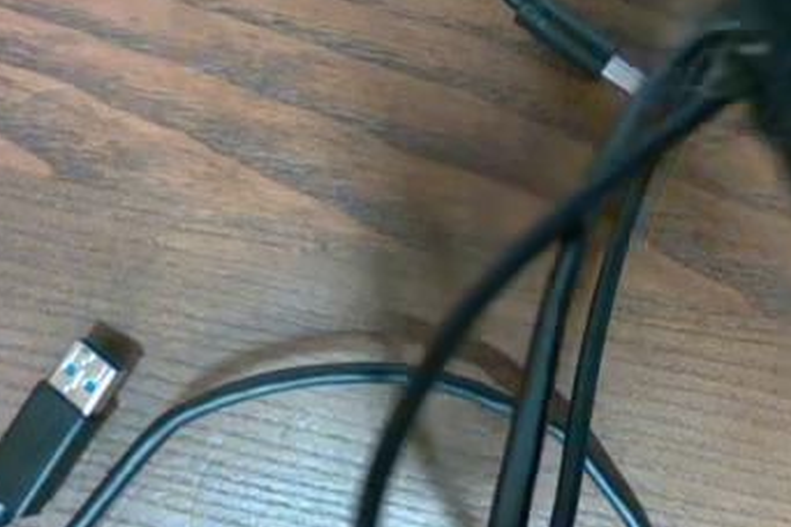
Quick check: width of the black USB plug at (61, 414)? 0.015 metres
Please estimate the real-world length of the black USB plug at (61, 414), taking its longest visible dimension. 0.042 metres
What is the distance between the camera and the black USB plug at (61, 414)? 0.166 metres
